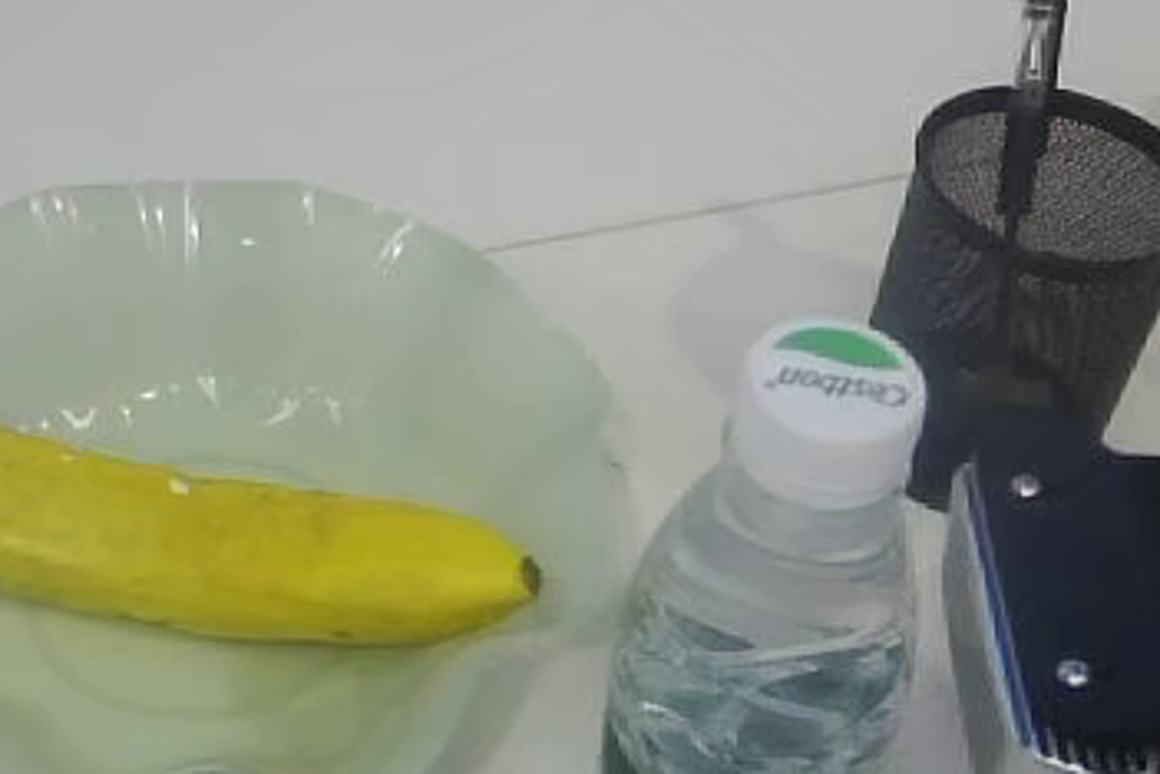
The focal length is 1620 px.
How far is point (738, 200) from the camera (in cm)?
60.7
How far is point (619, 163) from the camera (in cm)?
61.4
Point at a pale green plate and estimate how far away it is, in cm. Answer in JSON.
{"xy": [209, 325], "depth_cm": 48.8}
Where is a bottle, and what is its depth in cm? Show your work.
Location: (758, 673)
Opposite edges: (629, 606), (908, 675)
Apparent size = √((908 - 629)² + (675 - 606)²) = 287 px
Actual size ≈ 5.5 cm
Depth = focal length · actual size / apparent size = 1620 · 5.5 / 287 = 31.0 cm
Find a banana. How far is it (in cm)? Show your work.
Location: (216, 557)
Opposite edges: (75, 608), (117, 458)
Apparent size = √((117 - 75)² + (608 - 458)²) = 156 px
Actual size ≈ 4.0 cm
Depth = focal length · actual size / apparent size = 1620 · 4.0 / 156 = 41.5 cm
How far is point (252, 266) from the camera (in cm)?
48.8
